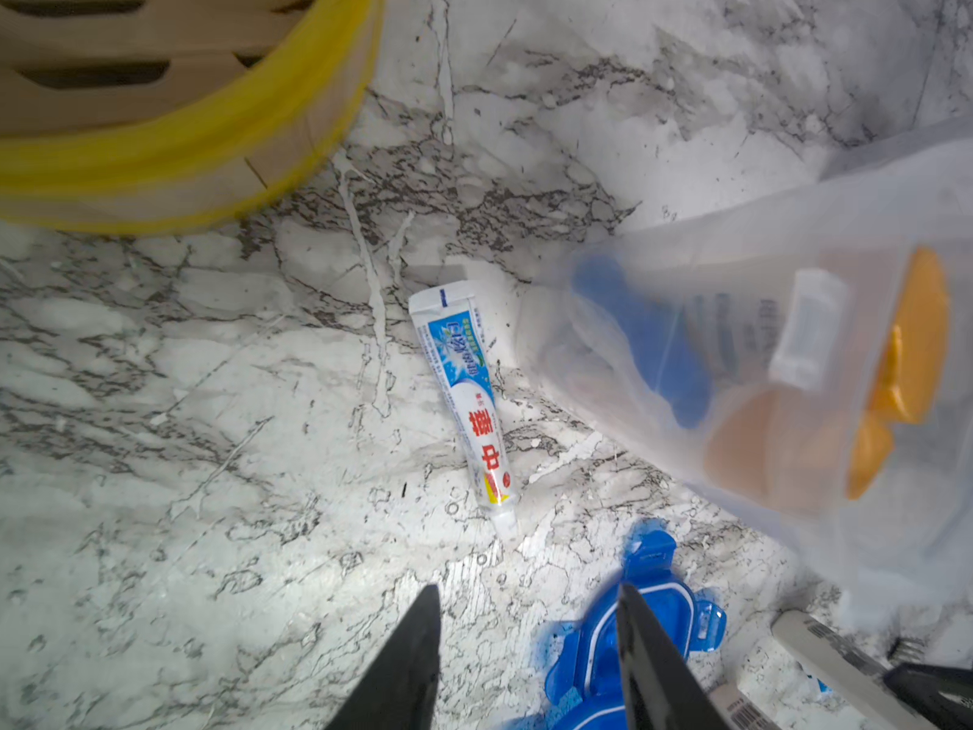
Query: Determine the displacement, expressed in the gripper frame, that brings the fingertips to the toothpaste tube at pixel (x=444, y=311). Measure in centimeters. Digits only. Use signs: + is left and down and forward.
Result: 2.8, -3.8, 8.3
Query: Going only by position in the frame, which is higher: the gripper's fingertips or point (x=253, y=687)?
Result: the gripper's fingertips
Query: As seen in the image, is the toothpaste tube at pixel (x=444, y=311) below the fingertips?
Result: no
